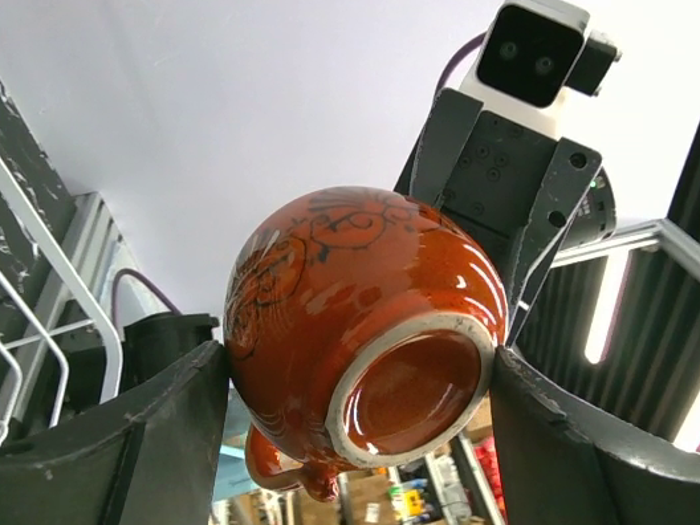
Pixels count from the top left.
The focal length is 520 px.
Question: The spot at <621, 151> is how far from the camera? A rough figure will do. Spell it out.
Answer: Thirty-three inches

Question: What's the distance between the spot at <134, 231> and the spot at <621, 151>? A rough figure will do. Spell it out.
Answer: Thirty-one inches

Question: What distance separates the spot at <134, 231> from the camera? A rough figure will do. Spell it out.
Answer: Thirty-one inches

Question: For my depth test, please say which of the spot at <568, 341> and the spot at <650, 365> is the farther object.
Answer: The spot at <568, 341>

Question: what depth is the spot at <548, 141> at
A rough figure will do. Spell it out.
Answer: Nine inches

Question: Depth-wise, which is further back, the spot at <196, 373> or the spot at <249, 204>?
Answer: The spot at <249, 204>

